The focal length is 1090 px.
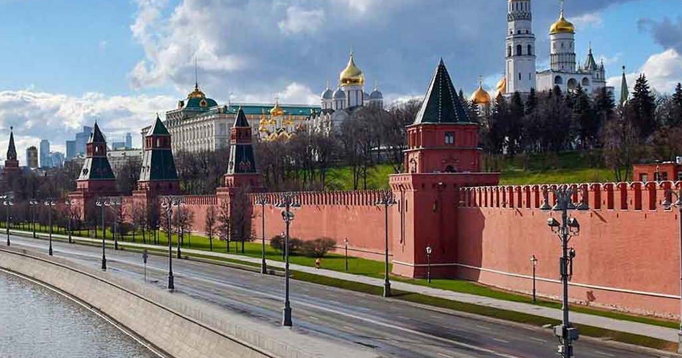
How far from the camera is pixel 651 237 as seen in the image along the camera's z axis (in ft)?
130

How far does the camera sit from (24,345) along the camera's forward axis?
44.8m

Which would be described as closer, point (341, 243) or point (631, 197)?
point (631, 197)

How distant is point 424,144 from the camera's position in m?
57.3

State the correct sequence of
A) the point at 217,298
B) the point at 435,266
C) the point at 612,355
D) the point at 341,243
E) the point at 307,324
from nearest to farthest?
the point at 612,355
the point at 307,324
the point at 217,298
the point at 435,266
the point at 341,243

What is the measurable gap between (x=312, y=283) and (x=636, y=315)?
19.4 meters

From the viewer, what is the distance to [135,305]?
48076 millimetres

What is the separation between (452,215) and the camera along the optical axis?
56794mm

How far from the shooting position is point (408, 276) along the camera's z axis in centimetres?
5642

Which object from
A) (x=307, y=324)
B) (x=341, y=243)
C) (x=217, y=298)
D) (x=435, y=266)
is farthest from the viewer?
(x=341, y=243)

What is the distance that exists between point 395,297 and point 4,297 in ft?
87.7

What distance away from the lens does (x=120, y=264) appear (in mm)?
68768

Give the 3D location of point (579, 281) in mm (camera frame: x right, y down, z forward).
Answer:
(9660, 4151, 44140)

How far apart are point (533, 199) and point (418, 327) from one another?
12862mm

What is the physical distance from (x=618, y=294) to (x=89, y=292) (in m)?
29.5

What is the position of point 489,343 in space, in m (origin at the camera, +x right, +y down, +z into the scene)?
(4.58, 5.10, 33.68)

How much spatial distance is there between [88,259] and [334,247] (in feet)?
54.7

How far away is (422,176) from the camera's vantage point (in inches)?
2222

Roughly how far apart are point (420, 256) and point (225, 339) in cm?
2365

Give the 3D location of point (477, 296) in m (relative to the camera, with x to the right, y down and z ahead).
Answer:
(5.92, 5.09, 47.09)

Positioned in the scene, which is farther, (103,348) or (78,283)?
(78,283)

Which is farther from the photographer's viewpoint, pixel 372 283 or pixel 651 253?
pixel 372 283

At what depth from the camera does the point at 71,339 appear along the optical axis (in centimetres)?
4604
